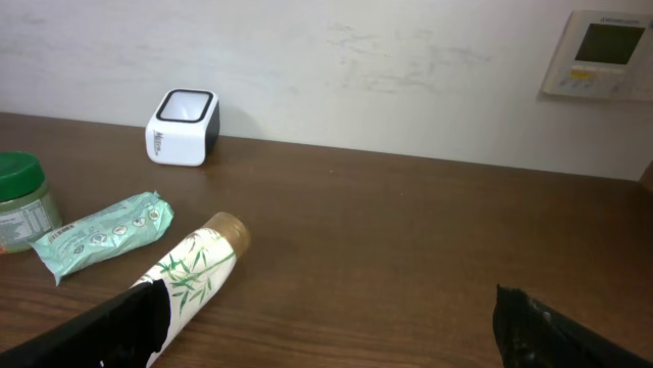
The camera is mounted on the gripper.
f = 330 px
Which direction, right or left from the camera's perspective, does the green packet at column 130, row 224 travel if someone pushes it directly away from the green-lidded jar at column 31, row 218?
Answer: Right
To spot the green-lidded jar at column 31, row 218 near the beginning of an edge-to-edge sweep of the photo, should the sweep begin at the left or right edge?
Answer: Left
